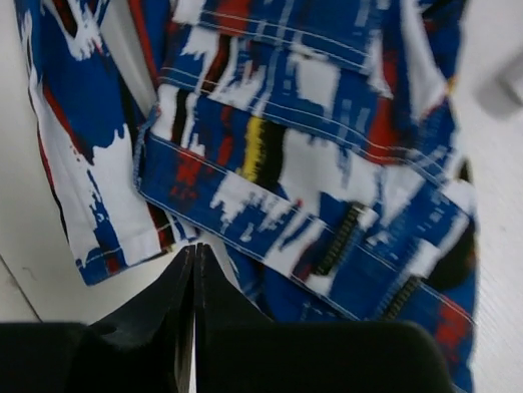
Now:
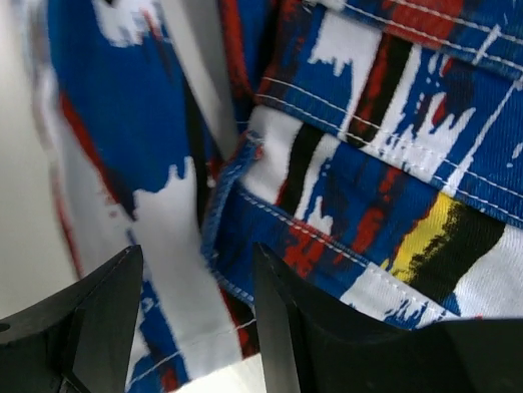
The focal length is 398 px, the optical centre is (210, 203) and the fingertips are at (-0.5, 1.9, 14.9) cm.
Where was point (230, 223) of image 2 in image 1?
[146, 157]
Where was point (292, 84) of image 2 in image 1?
[172, 68]
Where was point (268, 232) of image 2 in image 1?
[167, 158]
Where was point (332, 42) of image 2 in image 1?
[195, 43]
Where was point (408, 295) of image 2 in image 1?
[254, 189]
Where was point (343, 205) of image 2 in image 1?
[210, 136]
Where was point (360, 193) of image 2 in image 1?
[215, 126]
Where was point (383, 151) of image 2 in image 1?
[219, 97]
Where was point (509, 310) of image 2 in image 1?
[311, 189]
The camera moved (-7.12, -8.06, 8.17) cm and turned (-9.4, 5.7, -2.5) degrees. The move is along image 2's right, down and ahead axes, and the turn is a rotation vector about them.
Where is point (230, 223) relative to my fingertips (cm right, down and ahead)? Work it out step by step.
In image 1: (146, 157)
Lens distortion: small
Without the rotation = (146, 157) rotated by (9.4, -5.7, 2.5) degrees = (105, 83)
Parallax in y = 83 - 223 = -140 px
Pixels from centre = 83 - 203 = -120 px
Depth = (focal length × move down - pixels from centre × move ahead) / parallax = (398 × (-8.06) - (-120) × 8.17) / (-140) = (-3207.88 - (-980.4)) / (-140) = -2227.48 / (-140) = 15.9 cm
Right of the camera = (x - centre x) × depth / focal length = (230 - 210) × 15.9 / 398 = 0.8 cm
Down from the camera = (y - centre y) × depth / focal length = (223 - 203) × 15.9 / 398 = 0.8 cm
From the fingertips = (right, down, depth) - fingertips = (0.8, 0.8, 15.9) - (-0.5, 1.9, 14.9) = (1.3, -1.1, 1.0) cm
Would the fingertips close on that exact spot? maybe
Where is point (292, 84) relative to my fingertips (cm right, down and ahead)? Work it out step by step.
In image 1: (172, 68)
Lens distortion: small
Without the rotation = (172, 68) rotated by (9.4, -5.7, 2.5) degrees = (135, -15)
Parallax in x = 135 - 292 = -157 px
Pixels from centre = 135 - 210 = -75 px
Depth = (focal length × move right - pixels from centre × move ahead) / parallax = (398 × (-7.12) - (-75) × 8.17) / (-157) = (-2833.76 - (-612.75)) / (-157) = -2221.01 / (-157) = 14.1 cm
Right of the camera = (x - centre x) × depth / focal length = (292 - 210) × 14.1 / 398 = 2.9 cm
Down from the camera = (y - centre y) × depth / focal length = (84 - 203) × 14.1 / 398 = -4.2 cm
From the fingertips = (right, down, depth) - fingertips = (2.9, -4.2, 14.1) - (-0.5, 1.9, 14.9) = (3.4, -6.1, -0.8) cm
Would the fingertips close on that exact spot? no
